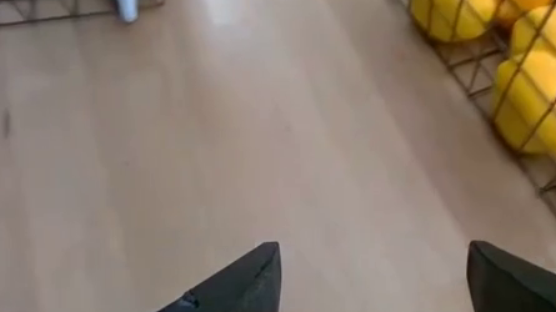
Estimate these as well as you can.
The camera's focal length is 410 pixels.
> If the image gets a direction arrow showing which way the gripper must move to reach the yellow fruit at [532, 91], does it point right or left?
right
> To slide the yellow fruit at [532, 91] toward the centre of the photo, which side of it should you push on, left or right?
right
